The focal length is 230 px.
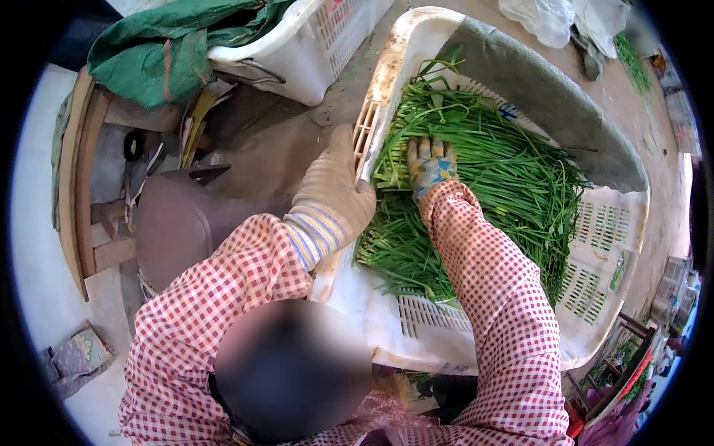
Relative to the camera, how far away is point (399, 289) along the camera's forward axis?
460mm

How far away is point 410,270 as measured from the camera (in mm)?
455

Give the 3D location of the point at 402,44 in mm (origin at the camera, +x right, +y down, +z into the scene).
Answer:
(50, -200, 204)

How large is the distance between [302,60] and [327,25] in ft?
0.272

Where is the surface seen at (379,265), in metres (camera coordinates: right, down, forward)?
(0.042, 0.098, 0.459)

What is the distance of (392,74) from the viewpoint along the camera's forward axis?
21.2 cm

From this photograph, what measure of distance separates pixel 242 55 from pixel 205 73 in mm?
86

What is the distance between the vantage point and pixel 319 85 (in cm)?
48.1

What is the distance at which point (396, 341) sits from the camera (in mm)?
281

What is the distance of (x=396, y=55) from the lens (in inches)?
8.15

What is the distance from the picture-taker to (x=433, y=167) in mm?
359

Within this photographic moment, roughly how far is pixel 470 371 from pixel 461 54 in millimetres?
467

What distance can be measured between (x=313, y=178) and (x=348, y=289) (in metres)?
0.234

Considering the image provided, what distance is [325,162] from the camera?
8.15 inches

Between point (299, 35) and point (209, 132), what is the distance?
527mm

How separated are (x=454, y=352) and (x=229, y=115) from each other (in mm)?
832

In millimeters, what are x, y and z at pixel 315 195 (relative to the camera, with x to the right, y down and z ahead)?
(-40, -20, 203)

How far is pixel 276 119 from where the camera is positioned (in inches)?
23.00
